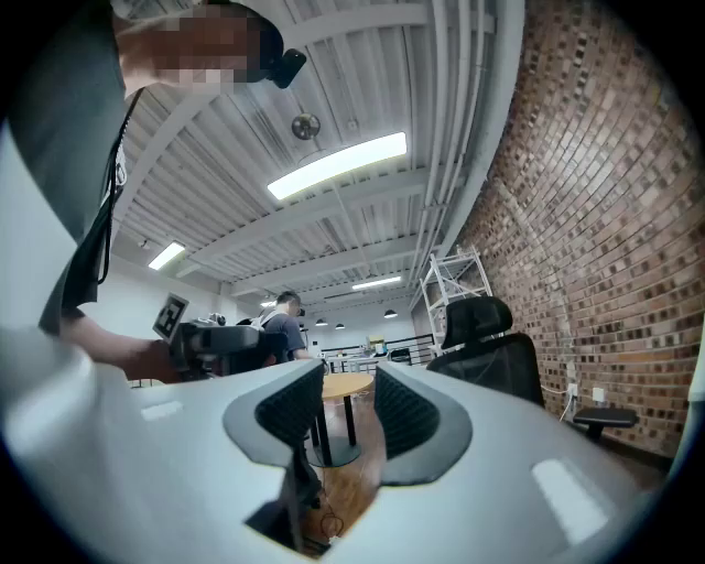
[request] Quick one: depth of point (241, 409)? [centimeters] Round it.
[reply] 4 centimeters.
